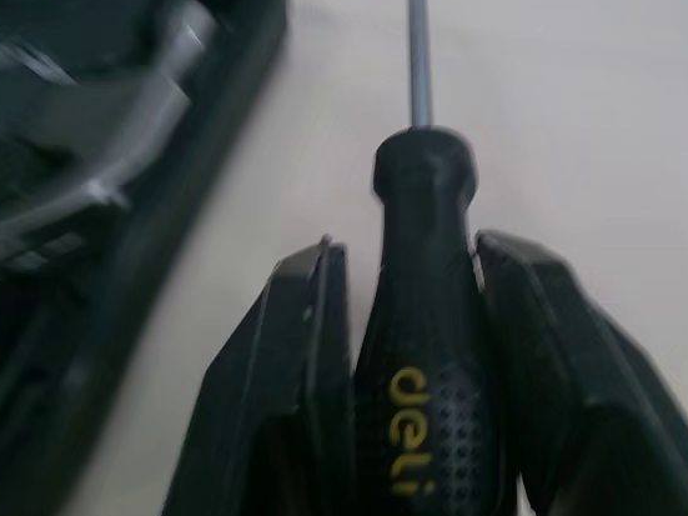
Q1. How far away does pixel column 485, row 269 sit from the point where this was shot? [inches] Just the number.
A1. 3.3

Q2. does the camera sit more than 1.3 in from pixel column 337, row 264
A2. Yes.

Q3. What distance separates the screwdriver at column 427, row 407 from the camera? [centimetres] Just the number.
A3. 6.4

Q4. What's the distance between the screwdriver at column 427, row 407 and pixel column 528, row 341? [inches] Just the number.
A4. 0.6

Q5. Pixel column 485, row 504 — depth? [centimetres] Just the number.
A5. 6.1

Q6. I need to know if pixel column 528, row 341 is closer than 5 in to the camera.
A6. Yes.

